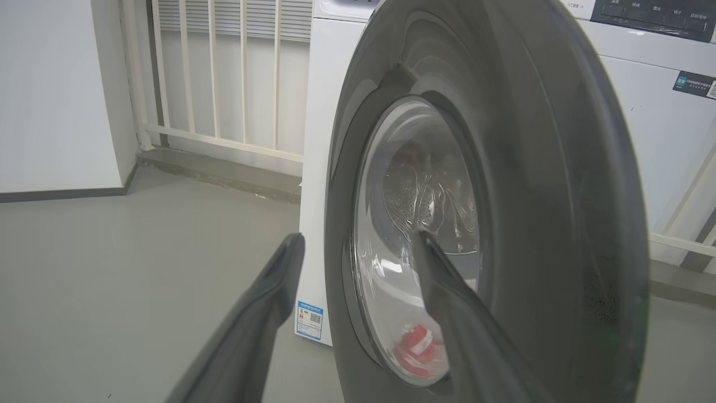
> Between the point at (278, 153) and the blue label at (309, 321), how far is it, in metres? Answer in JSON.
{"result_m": 1.01}
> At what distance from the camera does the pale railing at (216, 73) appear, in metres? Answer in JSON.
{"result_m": 1.36}
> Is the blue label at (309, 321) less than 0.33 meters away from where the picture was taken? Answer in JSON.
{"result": false}
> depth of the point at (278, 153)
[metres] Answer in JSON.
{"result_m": 1.44}
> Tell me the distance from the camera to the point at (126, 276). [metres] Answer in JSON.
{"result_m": 0.86}
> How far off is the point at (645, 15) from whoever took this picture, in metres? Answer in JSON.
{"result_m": 0.33}
